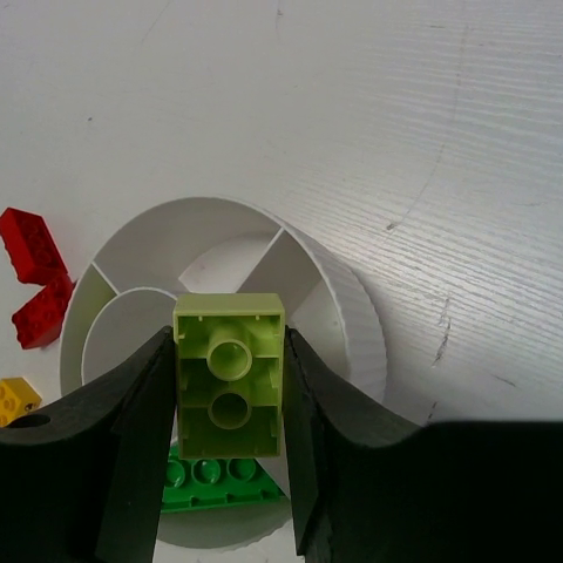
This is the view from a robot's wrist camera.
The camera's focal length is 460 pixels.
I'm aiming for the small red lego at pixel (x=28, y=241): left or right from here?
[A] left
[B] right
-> [A]
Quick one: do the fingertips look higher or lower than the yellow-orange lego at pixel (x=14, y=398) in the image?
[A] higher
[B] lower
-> [A]
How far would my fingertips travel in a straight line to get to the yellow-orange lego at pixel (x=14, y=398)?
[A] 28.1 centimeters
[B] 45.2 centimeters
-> [A]
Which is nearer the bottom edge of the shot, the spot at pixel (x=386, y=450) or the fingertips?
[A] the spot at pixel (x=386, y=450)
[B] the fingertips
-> [A]
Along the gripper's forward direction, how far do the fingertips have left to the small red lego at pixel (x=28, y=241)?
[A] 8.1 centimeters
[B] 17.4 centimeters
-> [B]
